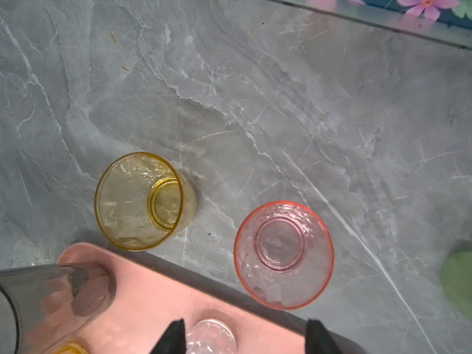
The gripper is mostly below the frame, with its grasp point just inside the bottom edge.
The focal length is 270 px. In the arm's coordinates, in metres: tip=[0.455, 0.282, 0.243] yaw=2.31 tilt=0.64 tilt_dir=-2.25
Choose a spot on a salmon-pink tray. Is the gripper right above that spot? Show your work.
Salmon-pink tray: pixel (154, 300)
Spot straight below the gripper: (260, 260)
Offset right in the image: about -0.127 m
Offset up in the image: about -0.043 m
Image right, in the arm's axes = (cos(yaw), sin(yaw)) = (cos(2.31), sin(2.31)) = (-0.674, 0.739)
Image up, in the arm's axes = (-sin(yaw), cos(yaw)) = (-0.739, -0.674)
Move = offset right * image right + offset up * image up = -0.127 * (-0.674, 0.739) + (-0.043) * (-0.739, -0.674) = (0.117, -0.065) m
Target = tip + move = (0.455, 0.282) + (0.117, -0.065) = (0.572, 0.217) m
Distance to move = sqrt(0.117^2 + (-0.065)^2) = 0.134 m
Lined up (within 0.02 m)? 0.134 >= 0.02, so no
